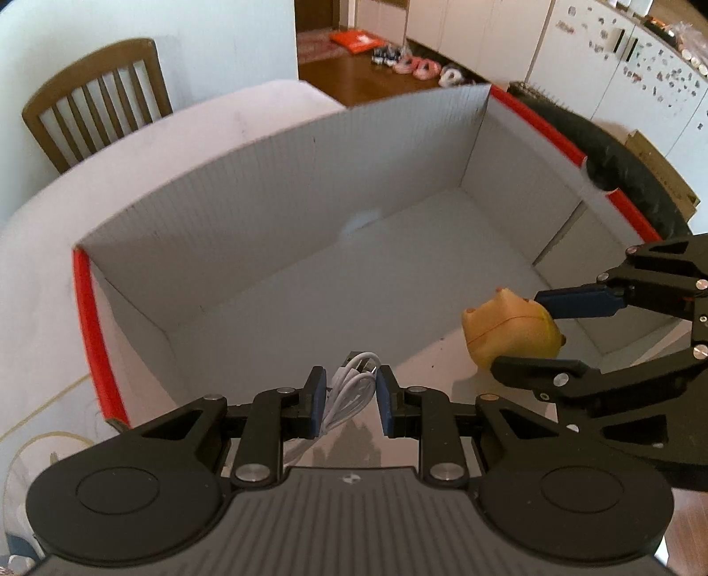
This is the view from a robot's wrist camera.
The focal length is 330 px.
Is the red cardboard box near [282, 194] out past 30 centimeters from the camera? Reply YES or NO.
NO
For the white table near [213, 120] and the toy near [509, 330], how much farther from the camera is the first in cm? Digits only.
16.8
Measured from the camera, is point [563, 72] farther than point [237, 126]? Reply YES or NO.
YES
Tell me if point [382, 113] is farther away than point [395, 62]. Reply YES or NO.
NO
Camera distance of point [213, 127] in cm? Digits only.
31.5
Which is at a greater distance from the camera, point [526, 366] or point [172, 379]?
point [172, 379]
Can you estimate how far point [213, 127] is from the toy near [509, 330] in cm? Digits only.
35.1
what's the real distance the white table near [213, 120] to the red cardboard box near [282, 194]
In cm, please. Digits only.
23.8
